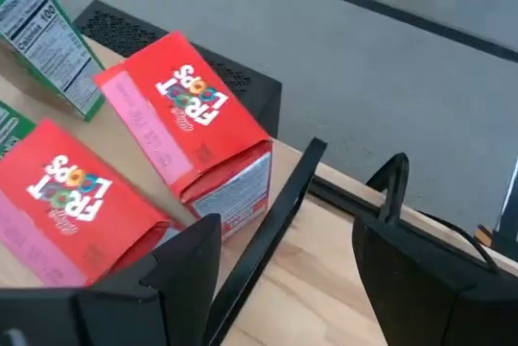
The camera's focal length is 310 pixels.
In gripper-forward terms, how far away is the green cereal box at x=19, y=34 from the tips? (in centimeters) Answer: 10 cm
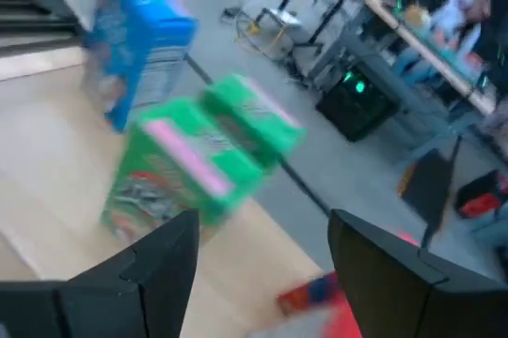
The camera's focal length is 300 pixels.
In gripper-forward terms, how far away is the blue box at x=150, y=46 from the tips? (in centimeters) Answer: 22 cm
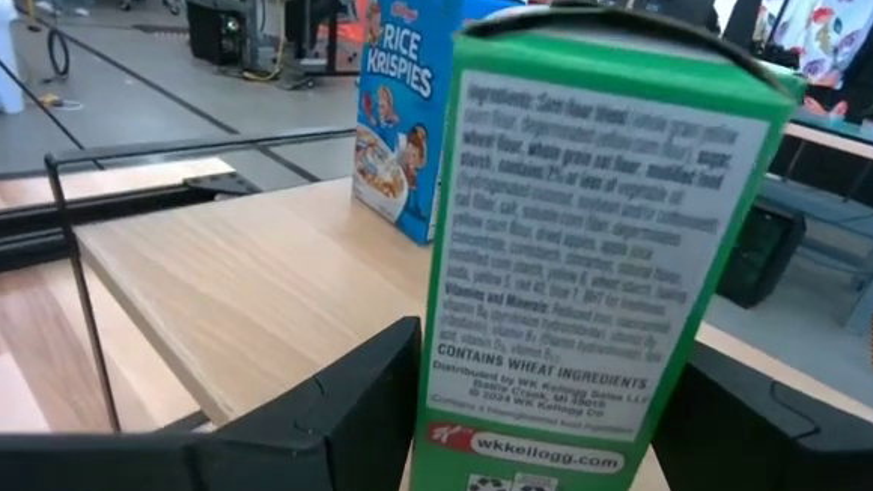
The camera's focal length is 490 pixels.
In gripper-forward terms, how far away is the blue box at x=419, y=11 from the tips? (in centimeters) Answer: 15 cm
